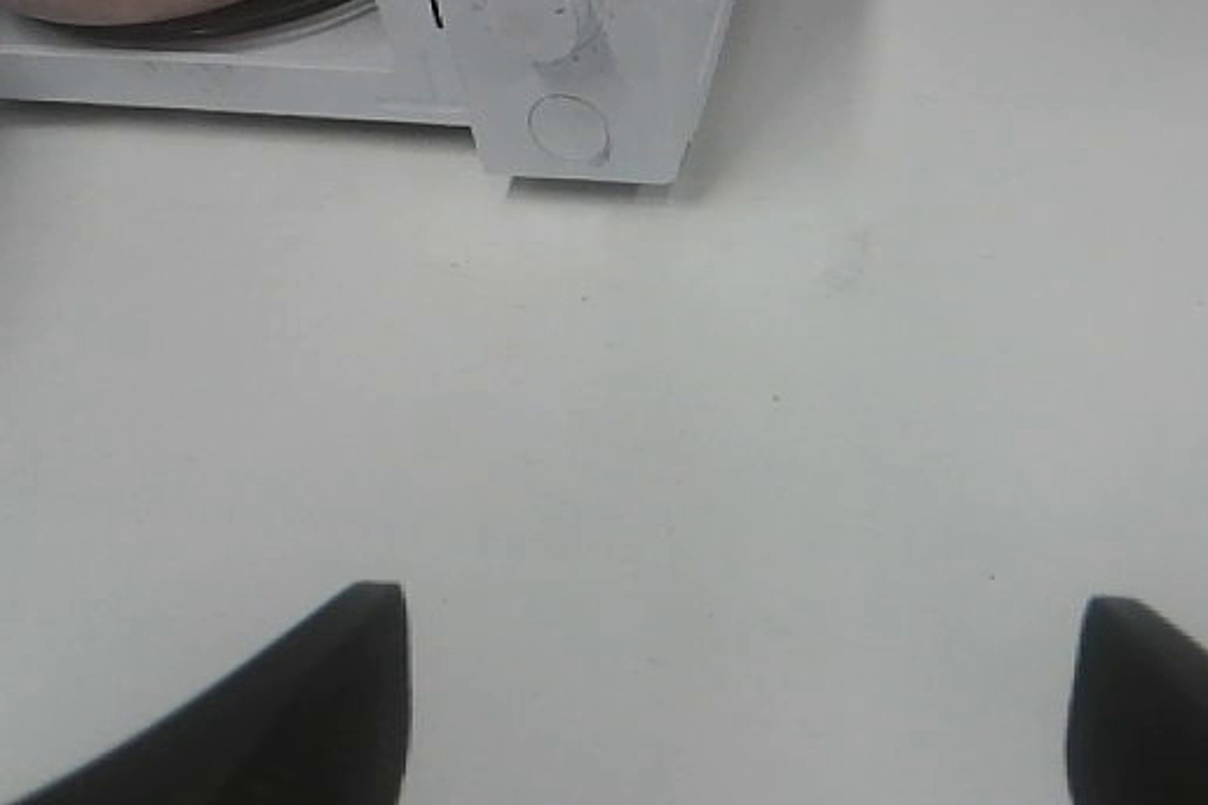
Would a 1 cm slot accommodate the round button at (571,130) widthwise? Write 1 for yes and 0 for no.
0
